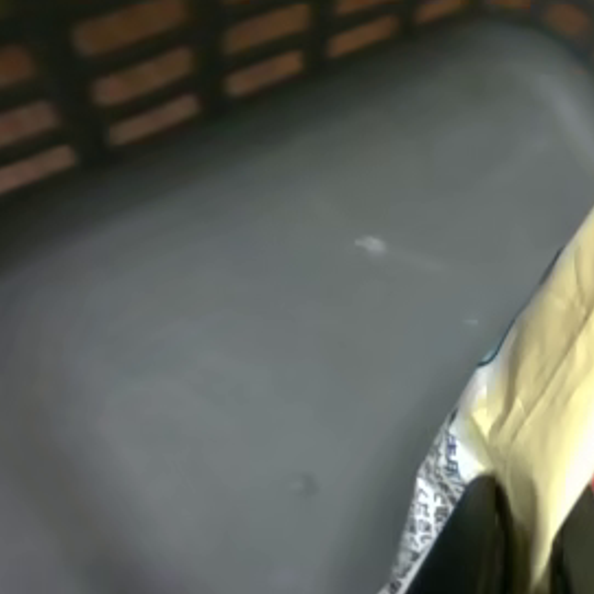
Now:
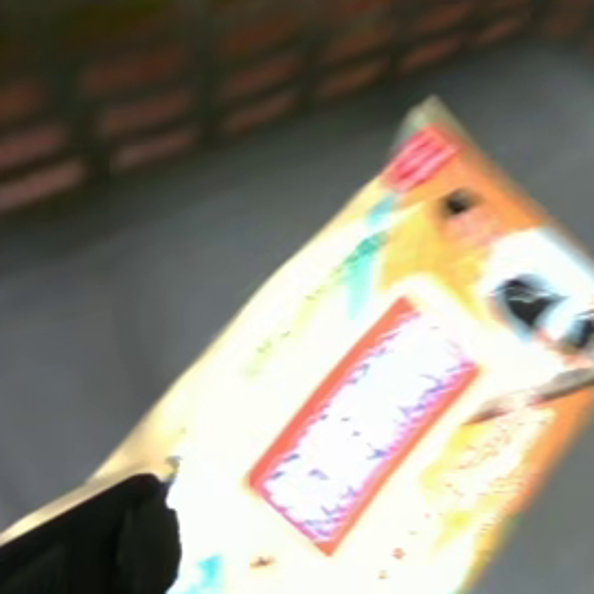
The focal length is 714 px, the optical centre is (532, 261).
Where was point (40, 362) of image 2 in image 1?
out of view
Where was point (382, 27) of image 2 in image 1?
[299, 7]
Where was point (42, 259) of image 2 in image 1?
out of view
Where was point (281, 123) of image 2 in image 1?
[186, 130]
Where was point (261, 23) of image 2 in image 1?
[135, 10]
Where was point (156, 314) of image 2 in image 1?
[46, 374]
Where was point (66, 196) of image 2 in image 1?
out of view
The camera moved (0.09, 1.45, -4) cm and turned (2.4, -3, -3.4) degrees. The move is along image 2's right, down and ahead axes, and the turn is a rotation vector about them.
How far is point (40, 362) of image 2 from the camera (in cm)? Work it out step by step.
In image 1: out of view, so can't triangulate
Estimated depth: about 23.1 cm
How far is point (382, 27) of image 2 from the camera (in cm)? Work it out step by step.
In image 1: (299, 7)
Lens distortion: small
Corrected for the turn = (299, 7) rotated by (-2.4, 3, 3.4) degrees = (357, 32)
Shift in x = 357 - 382 = -25 px
Pixels from centre = 357 - 532 = -175 px
Depth = (focal length * move right - pixels from centre * move ahead) / shift = (714 * 0.09 - (-175) * (-4)) / (-25) = (64.26 - 700) / (-25) = -635.74 / (-25) = 25.4 cm
